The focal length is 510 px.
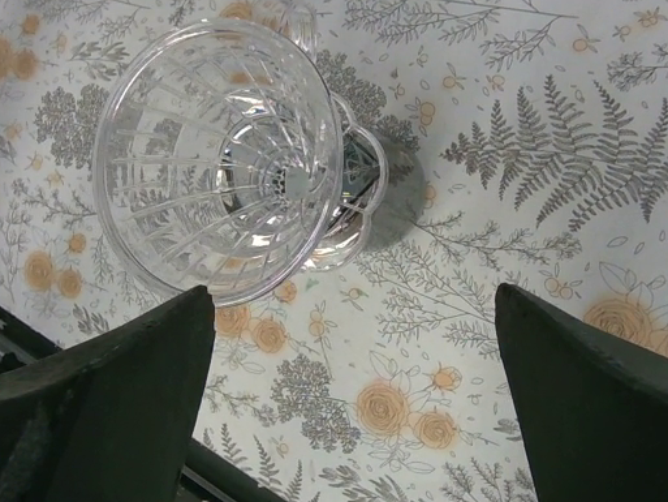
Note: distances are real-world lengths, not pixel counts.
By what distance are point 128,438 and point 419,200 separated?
0.977 feet

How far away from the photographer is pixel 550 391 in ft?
0.35

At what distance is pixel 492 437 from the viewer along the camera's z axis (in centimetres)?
35.5

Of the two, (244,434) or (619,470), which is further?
(244,434)

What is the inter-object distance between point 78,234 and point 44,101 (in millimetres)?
135

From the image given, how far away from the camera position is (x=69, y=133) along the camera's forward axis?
48.7 cm

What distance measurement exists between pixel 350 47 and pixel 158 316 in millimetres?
319

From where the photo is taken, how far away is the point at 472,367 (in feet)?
1.18

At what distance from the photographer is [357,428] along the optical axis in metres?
0.39

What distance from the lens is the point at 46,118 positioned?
19.59 inches

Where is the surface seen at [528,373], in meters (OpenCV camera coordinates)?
(0.046, 0.029, 0.120)

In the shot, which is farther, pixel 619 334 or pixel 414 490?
pixel 414 490

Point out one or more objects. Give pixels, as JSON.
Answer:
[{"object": "clear glass cone", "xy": [216, 157]}]

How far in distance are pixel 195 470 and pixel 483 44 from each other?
16.32 inches

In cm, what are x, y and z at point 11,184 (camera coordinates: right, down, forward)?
(-32.2, -6.7, 51.8)

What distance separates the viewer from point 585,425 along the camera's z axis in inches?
3.52

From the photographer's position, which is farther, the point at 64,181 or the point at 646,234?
the point at 64,181

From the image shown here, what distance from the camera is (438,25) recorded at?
14.08 inches
